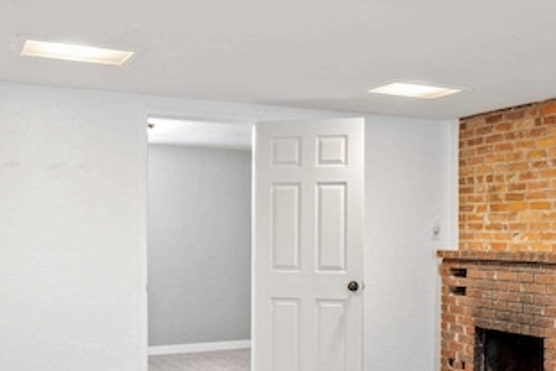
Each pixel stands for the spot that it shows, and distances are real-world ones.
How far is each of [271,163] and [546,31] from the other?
2.48 meters

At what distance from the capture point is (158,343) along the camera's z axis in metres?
8.31

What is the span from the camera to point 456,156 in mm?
6308

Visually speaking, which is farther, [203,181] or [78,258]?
[203,181]

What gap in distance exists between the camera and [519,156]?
5.53 meters

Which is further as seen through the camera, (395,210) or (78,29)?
(395,210)

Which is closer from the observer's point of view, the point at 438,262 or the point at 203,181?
the point at 438,262

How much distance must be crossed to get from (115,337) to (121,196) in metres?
0.95

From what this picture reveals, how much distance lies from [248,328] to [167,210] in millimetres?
1607

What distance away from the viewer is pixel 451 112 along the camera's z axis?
5.90 m

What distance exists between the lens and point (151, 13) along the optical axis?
3.42 meters

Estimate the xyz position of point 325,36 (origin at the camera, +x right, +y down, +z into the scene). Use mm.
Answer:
(233, -709, 3760)

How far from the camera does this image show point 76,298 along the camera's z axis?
5151 mm

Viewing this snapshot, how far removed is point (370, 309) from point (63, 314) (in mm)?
2311

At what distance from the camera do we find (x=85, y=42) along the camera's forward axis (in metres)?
3.96

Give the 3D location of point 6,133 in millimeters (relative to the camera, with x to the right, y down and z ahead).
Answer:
(-1684, -315, 5058)

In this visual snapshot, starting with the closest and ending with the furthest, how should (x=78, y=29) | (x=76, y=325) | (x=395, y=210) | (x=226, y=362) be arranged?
(x=78, y=29)
(x=76, y=325)
(x=395, y=210)
(x=226, y=362)

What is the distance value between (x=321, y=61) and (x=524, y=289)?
7.05 ft

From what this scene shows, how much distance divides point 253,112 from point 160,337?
353cm

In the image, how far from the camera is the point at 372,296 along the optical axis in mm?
6059

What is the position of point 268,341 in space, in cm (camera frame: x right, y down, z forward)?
(-7, 112, 549)

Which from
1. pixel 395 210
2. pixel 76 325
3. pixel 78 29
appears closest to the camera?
pixel 78 29

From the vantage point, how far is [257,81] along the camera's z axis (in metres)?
4.90
